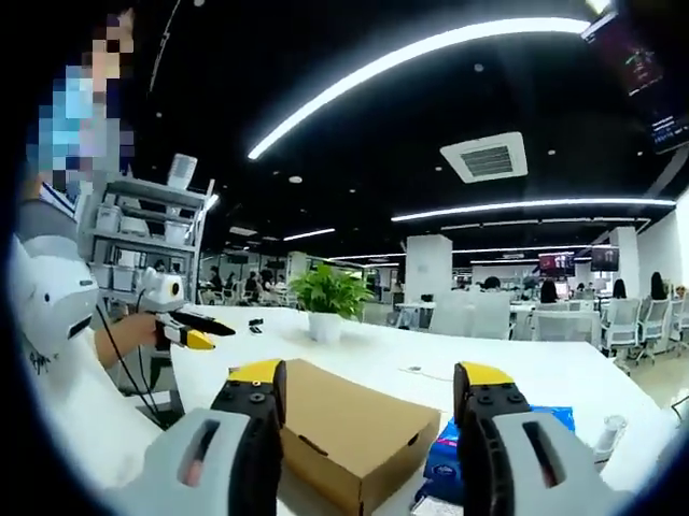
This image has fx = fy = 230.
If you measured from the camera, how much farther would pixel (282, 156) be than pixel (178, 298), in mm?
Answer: 2481 millimeters.
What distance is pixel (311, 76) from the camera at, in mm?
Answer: 1512 millimeters.
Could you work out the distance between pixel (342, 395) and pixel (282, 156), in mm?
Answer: 3204 millimeters.
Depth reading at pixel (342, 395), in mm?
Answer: 277 millimeters.
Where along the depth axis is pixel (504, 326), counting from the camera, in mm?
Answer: 995 millimeters.
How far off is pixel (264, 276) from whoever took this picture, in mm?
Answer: 5410 millimeters.
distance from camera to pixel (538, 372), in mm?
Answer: 465 millimeters.
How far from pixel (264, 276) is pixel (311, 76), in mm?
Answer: 4865 millimeters.
